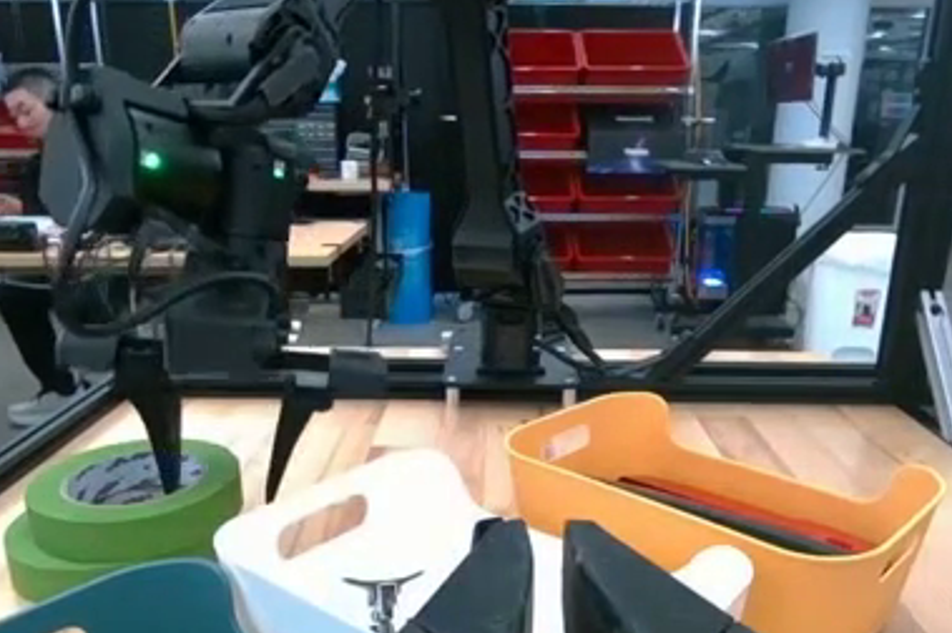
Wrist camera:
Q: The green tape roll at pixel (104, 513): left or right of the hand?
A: Pretty sure it's left.
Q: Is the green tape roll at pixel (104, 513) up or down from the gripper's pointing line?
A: Move down.
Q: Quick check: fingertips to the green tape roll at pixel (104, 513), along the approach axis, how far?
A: Roughly 0.298 m.
